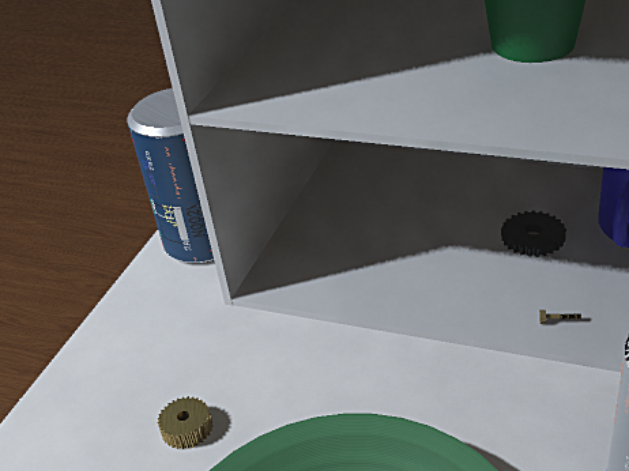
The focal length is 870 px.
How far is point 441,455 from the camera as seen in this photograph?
1.601 ft

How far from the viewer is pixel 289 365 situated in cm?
58.3

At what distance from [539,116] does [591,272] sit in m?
0.164

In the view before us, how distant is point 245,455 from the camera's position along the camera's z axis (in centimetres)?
50.2

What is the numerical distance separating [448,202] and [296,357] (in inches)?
7.72

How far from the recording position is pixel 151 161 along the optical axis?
62.6 cm

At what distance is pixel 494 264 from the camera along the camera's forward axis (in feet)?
2.070

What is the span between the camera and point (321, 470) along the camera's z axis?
50.0 centimetres

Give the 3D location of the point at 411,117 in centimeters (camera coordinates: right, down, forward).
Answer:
(5.7, -6.9, 51.2)

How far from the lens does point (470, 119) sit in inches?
19.80

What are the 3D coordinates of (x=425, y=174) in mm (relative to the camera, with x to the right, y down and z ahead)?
(93, -51, 733)

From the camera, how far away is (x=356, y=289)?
2.059 ft

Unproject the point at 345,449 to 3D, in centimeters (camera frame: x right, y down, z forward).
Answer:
(1.8, 12.4, 50.4)

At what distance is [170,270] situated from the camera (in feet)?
2.231
